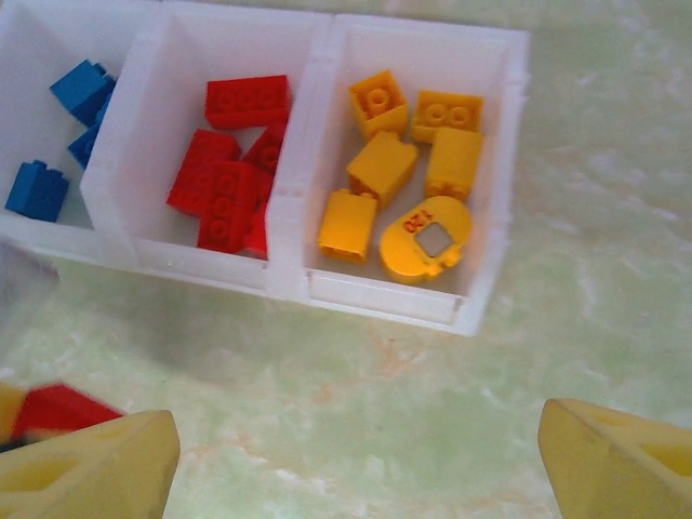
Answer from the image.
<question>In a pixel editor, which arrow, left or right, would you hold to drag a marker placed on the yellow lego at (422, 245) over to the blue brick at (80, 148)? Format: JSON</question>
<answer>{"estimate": "left"}</answer>
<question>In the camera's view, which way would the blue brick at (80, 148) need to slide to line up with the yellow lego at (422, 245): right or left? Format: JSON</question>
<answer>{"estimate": "right"}</answer>
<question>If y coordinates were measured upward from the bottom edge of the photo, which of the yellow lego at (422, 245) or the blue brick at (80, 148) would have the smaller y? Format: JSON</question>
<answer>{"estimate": "the yellow lego"}</answer>
